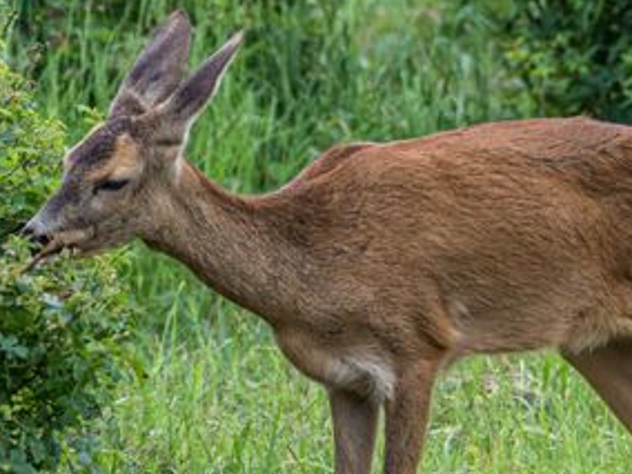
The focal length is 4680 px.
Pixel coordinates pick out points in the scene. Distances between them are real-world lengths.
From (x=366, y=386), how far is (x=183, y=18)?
1186mm

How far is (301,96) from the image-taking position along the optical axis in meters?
17.8

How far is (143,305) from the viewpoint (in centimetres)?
1560

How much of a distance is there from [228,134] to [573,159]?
466 cm

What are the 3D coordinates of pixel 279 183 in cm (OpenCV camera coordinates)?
(-13, -20, 1716)

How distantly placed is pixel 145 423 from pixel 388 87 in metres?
5.17

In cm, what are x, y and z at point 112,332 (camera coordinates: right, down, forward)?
(-46, 22, 1051)

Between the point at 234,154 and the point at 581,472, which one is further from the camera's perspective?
the point at 234,154

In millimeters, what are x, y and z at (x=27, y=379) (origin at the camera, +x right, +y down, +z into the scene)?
(-631, 312, 10230)

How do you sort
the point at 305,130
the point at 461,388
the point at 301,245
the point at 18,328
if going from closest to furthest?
the point at 18,328 → the point at 301,245 → the point at 461,388 → the point at 305,130

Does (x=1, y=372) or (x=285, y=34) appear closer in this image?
(x=1, y=372)

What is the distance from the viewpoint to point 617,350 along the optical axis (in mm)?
12748

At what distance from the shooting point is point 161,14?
57.2 ft

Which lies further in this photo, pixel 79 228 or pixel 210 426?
pixel 210 426

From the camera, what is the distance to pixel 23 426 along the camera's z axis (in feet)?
33.4

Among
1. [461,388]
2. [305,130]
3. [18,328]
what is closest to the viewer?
[18,328]

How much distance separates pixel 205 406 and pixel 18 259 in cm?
382

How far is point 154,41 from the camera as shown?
12254mm

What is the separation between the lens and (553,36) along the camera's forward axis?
1763 centimetres

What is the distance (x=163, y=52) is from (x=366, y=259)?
796 mm

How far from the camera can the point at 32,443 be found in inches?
398

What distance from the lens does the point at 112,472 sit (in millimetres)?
12018

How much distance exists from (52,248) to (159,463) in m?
2.22
